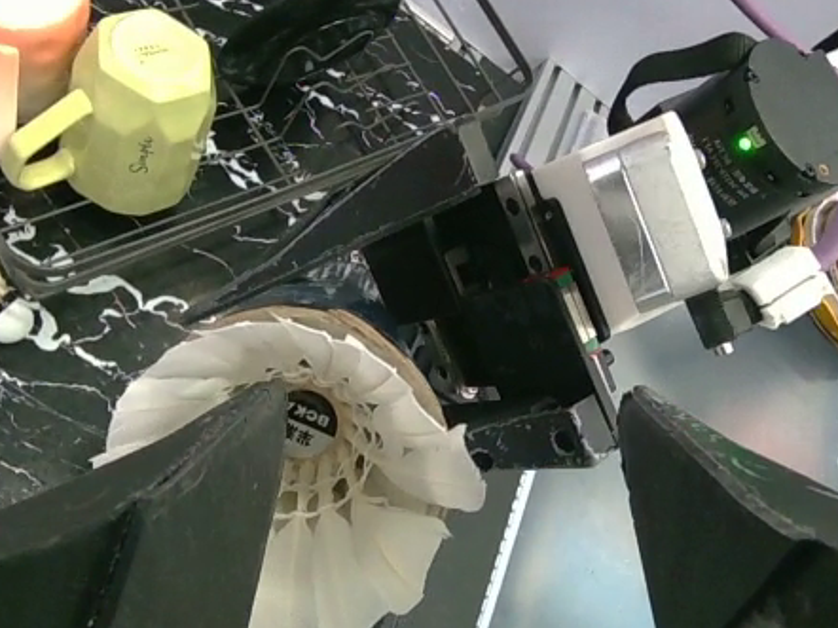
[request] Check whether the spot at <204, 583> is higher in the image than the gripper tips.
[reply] No.
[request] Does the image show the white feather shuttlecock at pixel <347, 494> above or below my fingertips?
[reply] Below.
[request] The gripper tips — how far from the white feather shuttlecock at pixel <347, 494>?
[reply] Roughly 3.5 cm.
